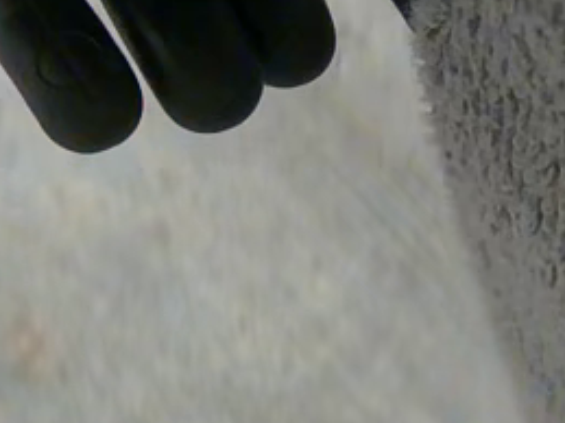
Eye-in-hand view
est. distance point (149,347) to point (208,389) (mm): 49
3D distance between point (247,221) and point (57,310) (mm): 142
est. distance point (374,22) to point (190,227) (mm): 218
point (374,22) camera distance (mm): 664
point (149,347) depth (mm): 588
